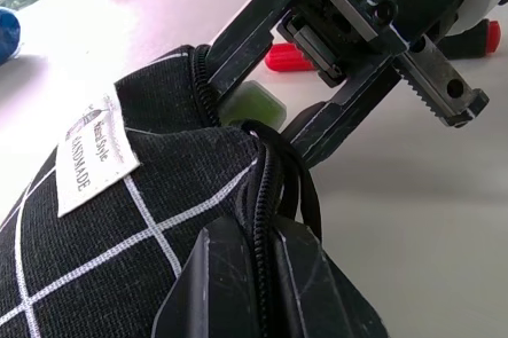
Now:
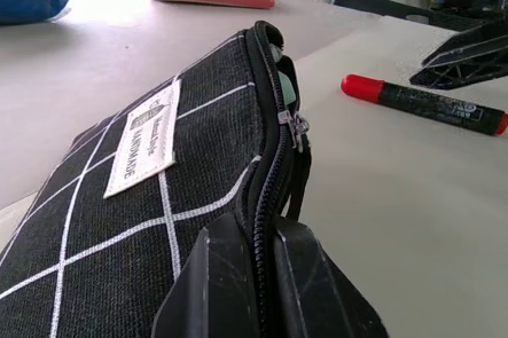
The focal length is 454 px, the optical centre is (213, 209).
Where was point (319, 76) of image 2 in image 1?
out of view
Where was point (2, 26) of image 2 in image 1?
out of view
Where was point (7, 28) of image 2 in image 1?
out of view
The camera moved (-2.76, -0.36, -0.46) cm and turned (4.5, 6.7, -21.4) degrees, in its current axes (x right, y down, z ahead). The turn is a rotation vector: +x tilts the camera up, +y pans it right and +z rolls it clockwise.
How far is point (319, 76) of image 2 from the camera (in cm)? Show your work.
In image 1: out of view, so can't triangulate
Depth ≈ 39.2 cm
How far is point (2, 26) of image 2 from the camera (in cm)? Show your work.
In image 1: out of view, so can't triangulate
Depth ≈ 41.1 cm
